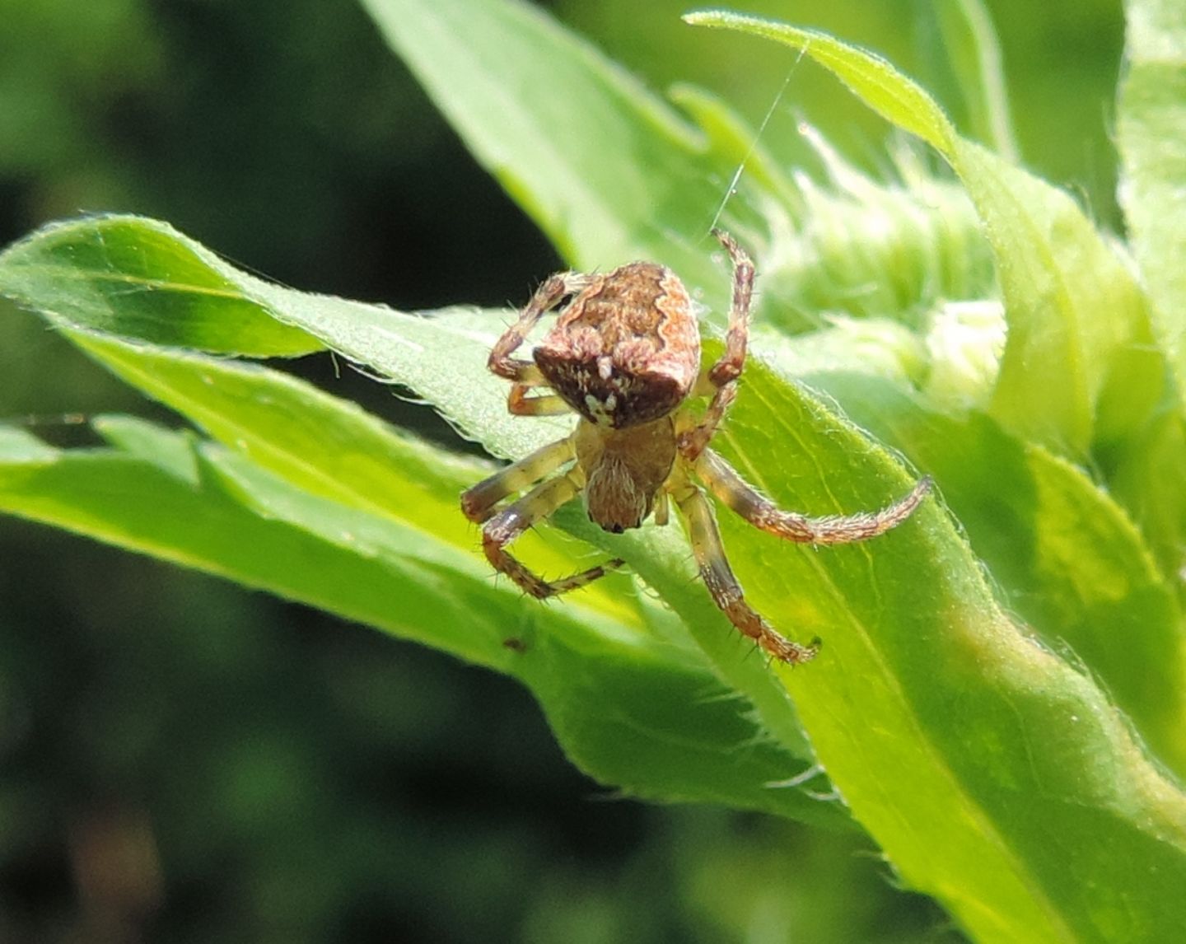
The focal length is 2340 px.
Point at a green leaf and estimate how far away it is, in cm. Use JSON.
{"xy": [1037, 264], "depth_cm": 5.4}
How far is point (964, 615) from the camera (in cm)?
5.0
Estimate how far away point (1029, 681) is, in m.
0.050
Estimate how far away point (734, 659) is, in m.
0.056
